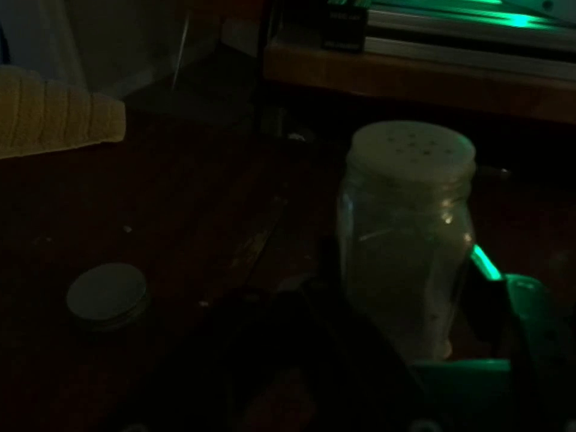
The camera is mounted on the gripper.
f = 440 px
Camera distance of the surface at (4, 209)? around 32.8 cm
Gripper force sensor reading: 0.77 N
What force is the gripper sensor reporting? The gripper force sensor reports 0.77 N.
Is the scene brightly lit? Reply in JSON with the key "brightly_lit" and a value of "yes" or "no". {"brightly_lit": "no"}
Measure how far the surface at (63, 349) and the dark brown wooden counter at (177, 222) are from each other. around 11.1 cm
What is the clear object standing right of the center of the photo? A glass shaker jar
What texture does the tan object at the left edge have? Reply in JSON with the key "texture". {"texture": "ribbed"}
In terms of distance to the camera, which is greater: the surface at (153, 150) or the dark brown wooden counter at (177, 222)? the surface at (153, 150)
